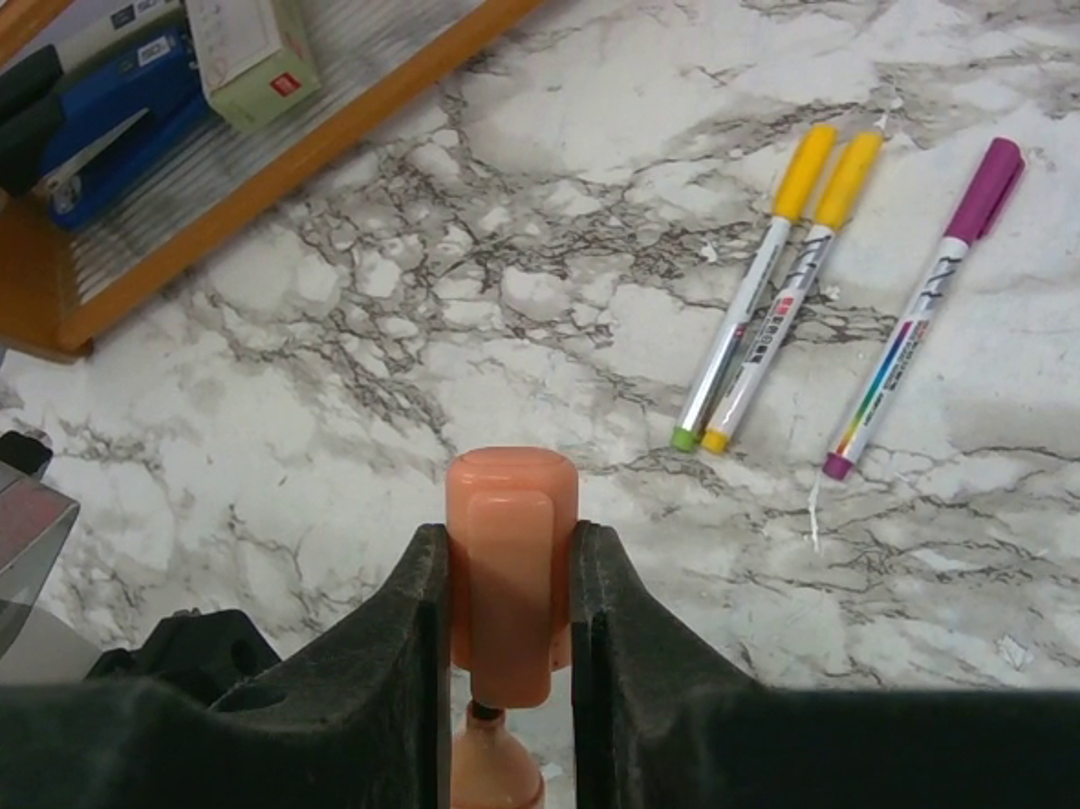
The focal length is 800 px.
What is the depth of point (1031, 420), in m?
0.279
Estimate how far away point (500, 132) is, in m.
0.401
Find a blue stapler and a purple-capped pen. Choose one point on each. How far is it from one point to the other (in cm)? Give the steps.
Blue stapler: at (75, 147), depth ≈ 46.8 cm
Purple-capped pen: at (1002, 163), depth ≈ 29.1 cm
Difference in the image plane ≈ 45.8 cm
Depth difference = 46.8 − 29.1 = 17.7 cm
Distance = √(difference in the image plane² + depth difference²) = √(45.8² + 17.7²) = 49.1 cm
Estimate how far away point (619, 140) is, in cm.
37.2
